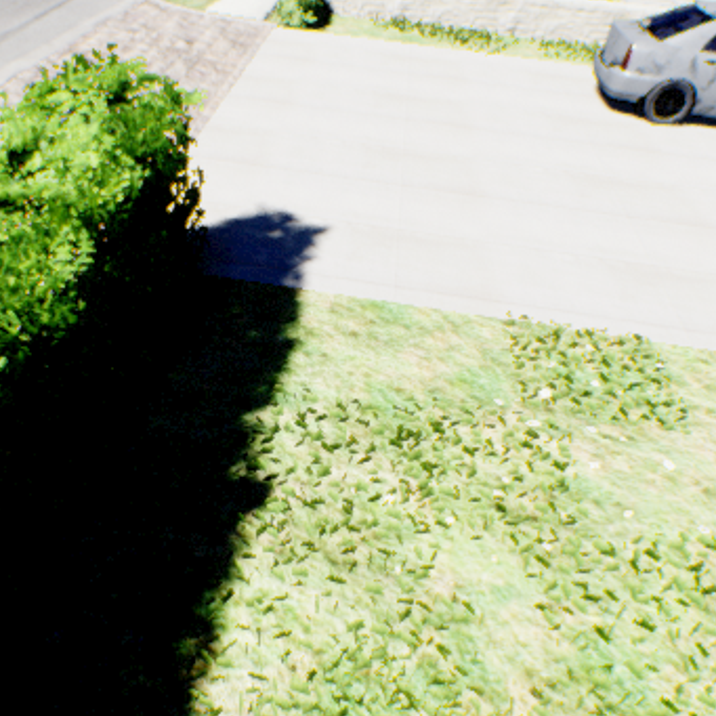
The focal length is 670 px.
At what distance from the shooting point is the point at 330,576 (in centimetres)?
398

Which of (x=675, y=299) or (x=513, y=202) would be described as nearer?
(x=675, y=299)

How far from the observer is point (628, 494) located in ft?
16.6

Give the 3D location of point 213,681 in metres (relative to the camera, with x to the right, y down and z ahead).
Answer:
(-0.78, 1.74, 3.39)

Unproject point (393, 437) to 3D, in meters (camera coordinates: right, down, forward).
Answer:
(0.25, 0.63, 5.15)

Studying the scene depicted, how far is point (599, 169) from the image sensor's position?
1023cm

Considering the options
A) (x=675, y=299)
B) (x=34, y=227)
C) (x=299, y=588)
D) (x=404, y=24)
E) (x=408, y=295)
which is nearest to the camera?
(x=34, y=227)

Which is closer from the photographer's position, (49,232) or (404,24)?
(49,232)

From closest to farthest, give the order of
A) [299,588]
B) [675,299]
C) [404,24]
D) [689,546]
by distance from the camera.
[299,588], [689,546], [675,299], [404,24]

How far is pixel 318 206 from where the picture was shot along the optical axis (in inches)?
319

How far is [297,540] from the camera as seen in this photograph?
13.9 feet

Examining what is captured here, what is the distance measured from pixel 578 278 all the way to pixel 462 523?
3896 millimetres

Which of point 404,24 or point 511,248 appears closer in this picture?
point 511,248

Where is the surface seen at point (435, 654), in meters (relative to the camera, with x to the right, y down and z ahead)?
(0.43, 1.69, 3.76)

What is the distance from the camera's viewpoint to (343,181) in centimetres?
877

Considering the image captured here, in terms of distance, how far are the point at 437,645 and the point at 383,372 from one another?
2.51 m

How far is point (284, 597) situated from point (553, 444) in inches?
101

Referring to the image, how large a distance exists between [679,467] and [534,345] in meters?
1.64

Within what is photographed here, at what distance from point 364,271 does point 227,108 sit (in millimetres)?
4894

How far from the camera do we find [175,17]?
1421 centimetres

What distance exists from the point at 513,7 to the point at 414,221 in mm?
10235

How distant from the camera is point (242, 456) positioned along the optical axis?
4.74 metres

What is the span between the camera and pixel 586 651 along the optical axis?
3.95m
